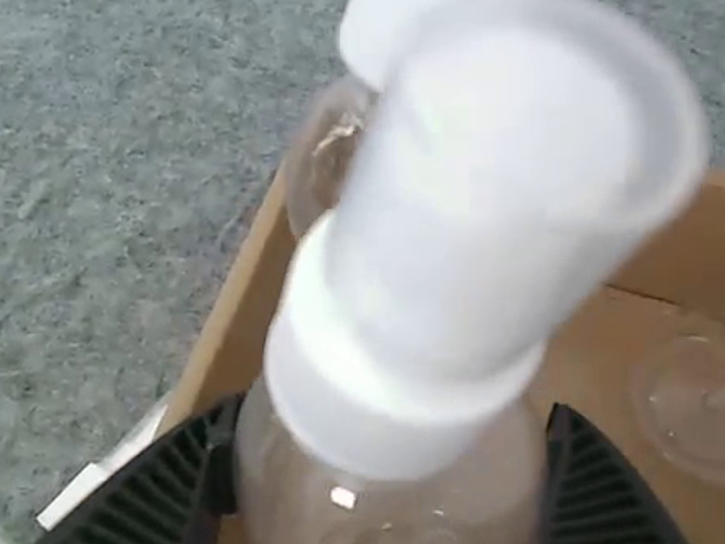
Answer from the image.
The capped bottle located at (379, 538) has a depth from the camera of 10.3 centimeters.
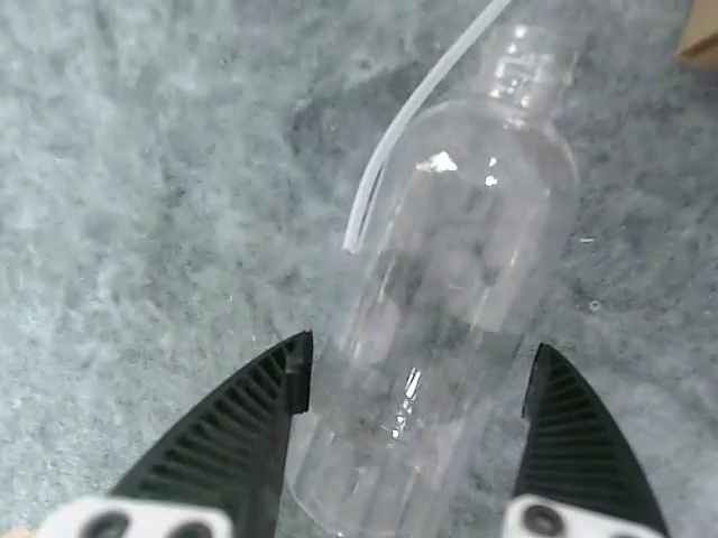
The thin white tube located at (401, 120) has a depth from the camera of 15.5 centimeters.
